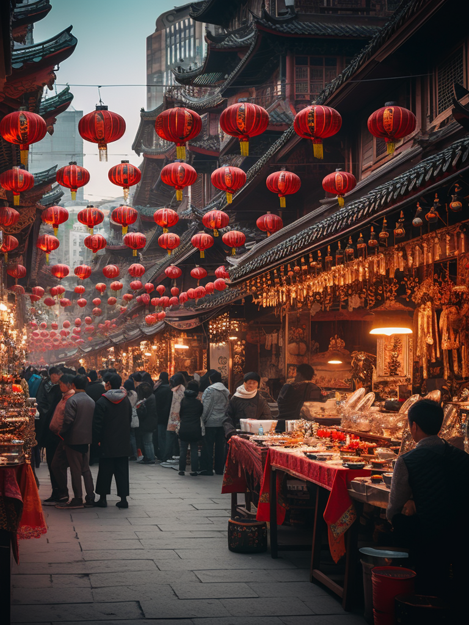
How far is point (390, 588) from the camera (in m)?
4.145
